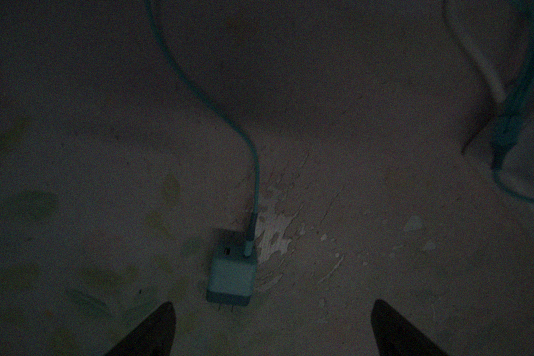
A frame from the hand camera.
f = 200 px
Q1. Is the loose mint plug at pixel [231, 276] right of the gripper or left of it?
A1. left

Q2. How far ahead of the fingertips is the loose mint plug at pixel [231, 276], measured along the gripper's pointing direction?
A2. 6.0 centimeters

